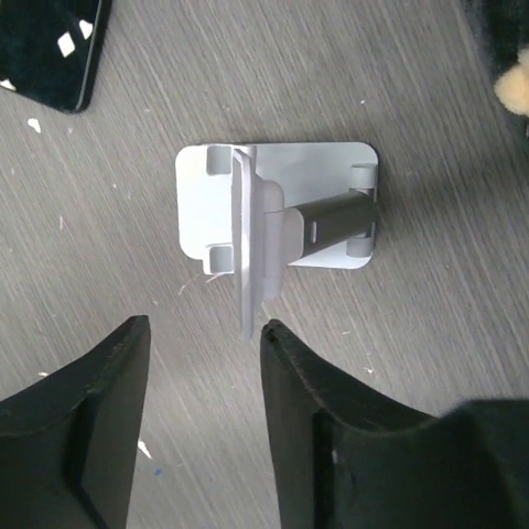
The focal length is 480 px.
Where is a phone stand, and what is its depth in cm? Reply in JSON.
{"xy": [277, 198], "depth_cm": 16.8}
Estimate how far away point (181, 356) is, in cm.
32.0
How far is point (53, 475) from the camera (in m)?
0.064
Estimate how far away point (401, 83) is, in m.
0.230
